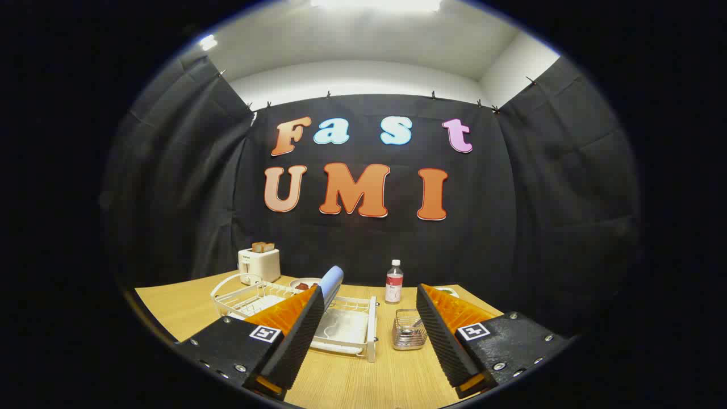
> Depth reading at point 475,274?
A: 2358 millimeters
B: 816 millimeters
C: 1387 millimeters
B
> Camera distance of point 294,99?
A: 2369 millimeters
B: 9959 millimeters
C: 1155 millimeters
D: 4857 millimeters
C
> Let me know the depth of point 415,347.
A: 276 millimeters
B: 153 millimeters
C: 903 millimeters
D: 499 millimeters
A
> What depth does the camera see point 231,164 at?
A: 3605 millimeters
B: 1842 millimeters
C: 941 millimeters
C
> How far is point 406,180 away from point 338,135?
A: 506 millimeters
B: 929 millimeters
A
> Next, the distance between point 376,122 and point 415,347.
A: 1185 millimeters
B: 1844 millimeters
A
